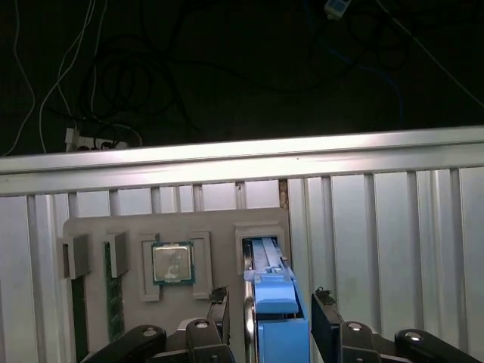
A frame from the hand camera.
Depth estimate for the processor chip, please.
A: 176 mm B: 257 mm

B

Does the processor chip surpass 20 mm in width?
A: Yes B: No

A

